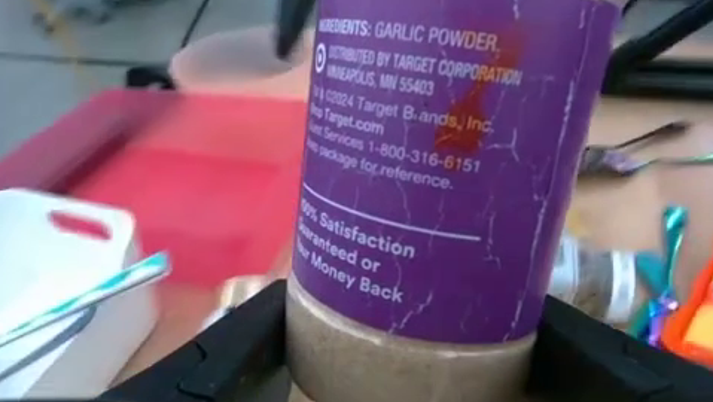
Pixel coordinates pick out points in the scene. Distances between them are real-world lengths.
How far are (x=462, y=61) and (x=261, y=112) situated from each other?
425mm

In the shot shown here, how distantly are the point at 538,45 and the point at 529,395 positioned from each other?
5.9 cm

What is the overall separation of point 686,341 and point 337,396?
0.899ft

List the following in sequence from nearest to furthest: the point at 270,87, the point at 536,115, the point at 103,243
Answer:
the point at 536,115 < the point at 103,243 < the point at 270,87

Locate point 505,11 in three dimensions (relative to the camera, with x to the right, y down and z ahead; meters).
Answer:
(0.019, -0.024, 0.061)

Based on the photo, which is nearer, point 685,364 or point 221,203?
point 685,364

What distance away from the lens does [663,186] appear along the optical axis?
0.417m

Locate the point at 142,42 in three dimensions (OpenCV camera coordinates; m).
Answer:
(-1.422, -1.050, 3.154)

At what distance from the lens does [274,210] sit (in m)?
0.357

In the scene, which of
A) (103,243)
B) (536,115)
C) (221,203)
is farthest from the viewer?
(221,203)

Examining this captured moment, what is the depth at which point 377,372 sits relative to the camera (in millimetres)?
74

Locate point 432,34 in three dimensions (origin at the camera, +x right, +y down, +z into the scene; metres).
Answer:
(0.010, -0.022, 0.063)

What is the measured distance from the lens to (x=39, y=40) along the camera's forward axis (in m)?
3.334

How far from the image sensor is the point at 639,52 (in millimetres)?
511

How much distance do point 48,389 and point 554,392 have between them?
27.2 centimetres

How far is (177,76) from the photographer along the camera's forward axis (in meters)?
0.527

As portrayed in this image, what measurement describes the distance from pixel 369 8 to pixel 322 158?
0.023 m

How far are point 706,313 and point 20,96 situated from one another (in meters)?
3.268

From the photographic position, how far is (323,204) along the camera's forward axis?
0.076 meters

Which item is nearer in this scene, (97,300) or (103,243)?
(97,300)

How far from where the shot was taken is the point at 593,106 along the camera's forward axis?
7.3 cm

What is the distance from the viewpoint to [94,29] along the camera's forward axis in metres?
3.441

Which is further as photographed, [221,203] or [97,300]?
[221,203]
